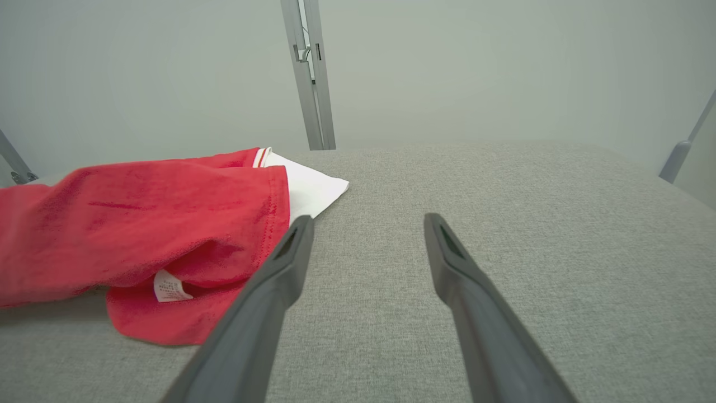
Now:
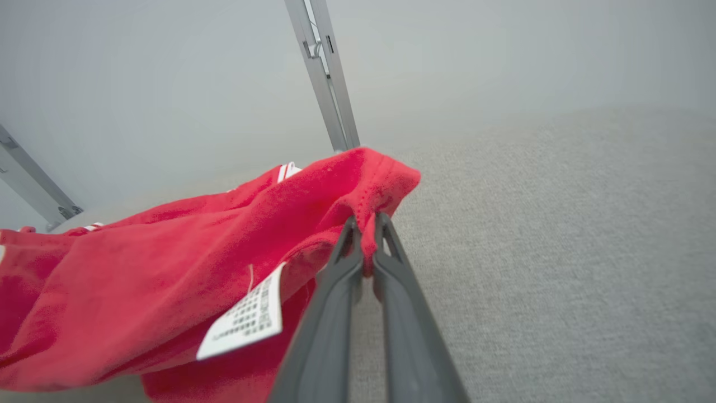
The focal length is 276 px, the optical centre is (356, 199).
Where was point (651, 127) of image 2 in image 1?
[574, 160]
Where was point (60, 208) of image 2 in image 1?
[13, 173]
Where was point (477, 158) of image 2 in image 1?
[432, 167]
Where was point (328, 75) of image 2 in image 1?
[313, 80]
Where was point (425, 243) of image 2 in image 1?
[377, 226]
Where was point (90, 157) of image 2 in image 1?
[58, 124]
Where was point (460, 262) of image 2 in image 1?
[402, 242]
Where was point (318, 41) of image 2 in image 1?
[307, 47]
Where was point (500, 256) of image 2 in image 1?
hidden
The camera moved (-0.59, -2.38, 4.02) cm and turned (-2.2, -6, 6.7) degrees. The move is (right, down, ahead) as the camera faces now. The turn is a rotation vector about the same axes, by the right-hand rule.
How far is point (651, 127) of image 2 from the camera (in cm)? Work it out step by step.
In image 1: (574, 160)
Lens distortion: too large to triangulate
Depth ≈ 29.5 cm
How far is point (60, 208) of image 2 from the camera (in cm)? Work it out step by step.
In image 1: (13, 173)
Lens distortion: too large to triangulate
Depth ≈ 90.8 cm
